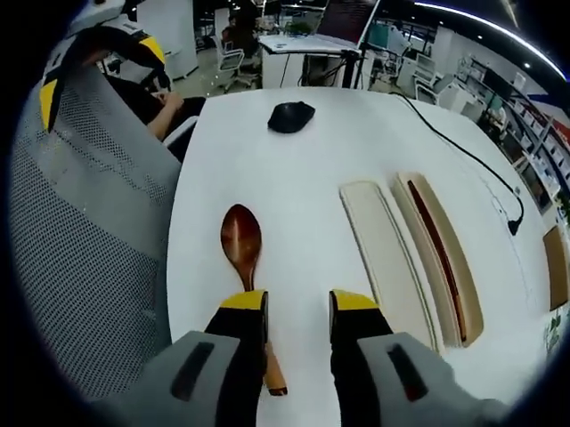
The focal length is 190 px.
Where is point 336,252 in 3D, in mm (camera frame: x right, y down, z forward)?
(40, 45, 179)

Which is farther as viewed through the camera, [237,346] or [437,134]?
[437,134]

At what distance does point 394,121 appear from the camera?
0.359 metres

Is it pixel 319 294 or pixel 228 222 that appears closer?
pixel 319 294

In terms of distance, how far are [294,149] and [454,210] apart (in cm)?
27.1

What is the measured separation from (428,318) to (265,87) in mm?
2279

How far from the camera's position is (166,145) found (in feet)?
1.483

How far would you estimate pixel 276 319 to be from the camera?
13.9cm

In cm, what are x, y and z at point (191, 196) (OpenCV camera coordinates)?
(-13.1, -1.3, 21.0)

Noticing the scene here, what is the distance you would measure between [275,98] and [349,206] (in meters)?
0.323

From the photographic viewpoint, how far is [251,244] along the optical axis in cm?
16.7

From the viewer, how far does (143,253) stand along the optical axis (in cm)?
15.8

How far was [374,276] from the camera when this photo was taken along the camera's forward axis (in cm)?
16.4

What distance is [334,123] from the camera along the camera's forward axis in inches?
12.67

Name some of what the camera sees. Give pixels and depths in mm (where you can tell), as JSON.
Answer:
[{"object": "empty cream tray", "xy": [384, 257], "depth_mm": 174}, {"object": "grey mesh chair", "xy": [81, 250]}, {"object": "black cable", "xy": [454, 142]}, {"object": "dark wooden spoon", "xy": [241, 242], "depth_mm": 164}, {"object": "black mouse", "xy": [291, 116], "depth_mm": 283}, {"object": "white table", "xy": [312, 160], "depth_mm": 254}]

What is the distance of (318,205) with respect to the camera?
8.30 inches

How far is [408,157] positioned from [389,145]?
4.1cm

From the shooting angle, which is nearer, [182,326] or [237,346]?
[237,346]
